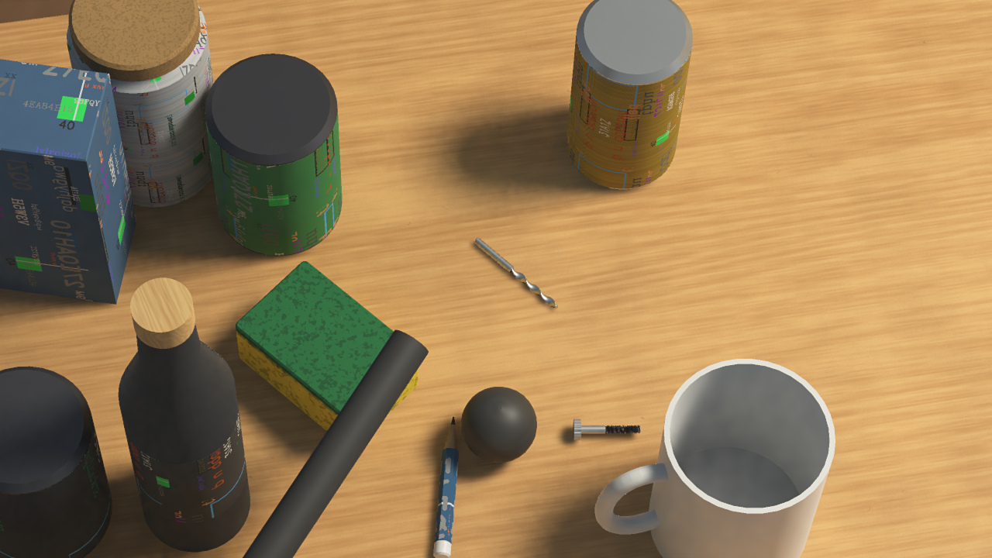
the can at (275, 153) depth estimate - 1.46 m
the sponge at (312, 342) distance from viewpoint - 1.48 m
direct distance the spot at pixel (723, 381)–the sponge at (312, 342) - 0.23 m
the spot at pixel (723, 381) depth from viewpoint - 1.42 m
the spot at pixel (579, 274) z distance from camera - 1.56 m
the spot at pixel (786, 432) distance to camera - 1.46 m
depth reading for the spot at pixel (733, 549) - 1.41 m
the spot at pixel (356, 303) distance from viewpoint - 1.50 m
